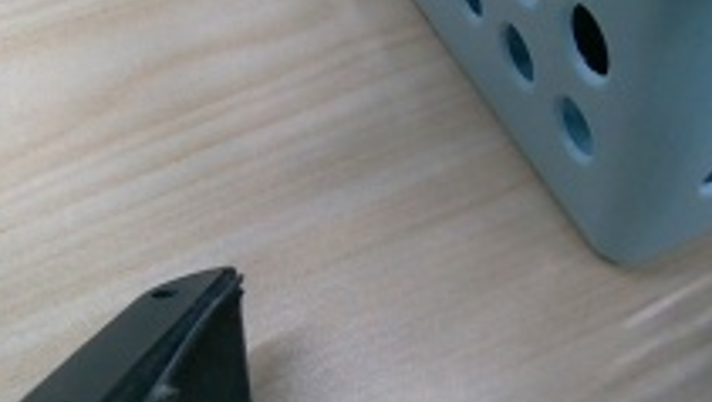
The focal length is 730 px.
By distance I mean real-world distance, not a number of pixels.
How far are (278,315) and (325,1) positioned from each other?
2.62 inches

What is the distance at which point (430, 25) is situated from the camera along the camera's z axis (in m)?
0.140

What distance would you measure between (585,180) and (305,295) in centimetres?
4.4

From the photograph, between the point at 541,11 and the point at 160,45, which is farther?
the point at 160,45

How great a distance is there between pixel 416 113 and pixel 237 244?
3.8 cm

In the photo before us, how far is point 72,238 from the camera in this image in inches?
4.75

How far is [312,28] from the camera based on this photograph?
0.466ft

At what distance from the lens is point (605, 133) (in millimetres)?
87

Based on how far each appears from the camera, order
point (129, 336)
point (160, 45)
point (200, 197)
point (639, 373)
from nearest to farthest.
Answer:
1. point (129, 336)
2. point (639, 373)
3. point (200, 197)
4. point (160, 45)

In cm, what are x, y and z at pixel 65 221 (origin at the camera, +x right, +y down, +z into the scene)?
(-4.5, 0.4, 12.3)

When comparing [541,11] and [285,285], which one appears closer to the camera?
[541,11]

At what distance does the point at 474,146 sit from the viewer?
0.123 metres

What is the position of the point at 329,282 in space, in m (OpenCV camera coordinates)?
(-0.004, 0.012, 0.111)

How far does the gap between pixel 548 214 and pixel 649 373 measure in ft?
0.097

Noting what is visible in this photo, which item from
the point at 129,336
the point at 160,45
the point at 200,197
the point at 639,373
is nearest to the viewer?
the point at 129,336

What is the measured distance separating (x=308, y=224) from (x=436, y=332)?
28mm

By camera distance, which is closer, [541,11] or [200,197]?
[541,11]

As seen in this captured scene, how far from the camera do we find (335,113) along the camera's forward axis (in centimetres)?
13.0

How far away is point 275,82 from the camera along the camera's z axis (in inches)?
5.32

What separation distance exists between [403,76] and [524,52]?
31mm

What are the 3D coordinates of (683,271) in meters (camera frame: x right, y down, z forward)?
(0.050, 0.011, 0.105)

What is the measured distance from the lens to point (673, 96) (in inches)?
2.94

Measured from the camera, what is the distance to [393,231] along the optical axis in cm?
11.5
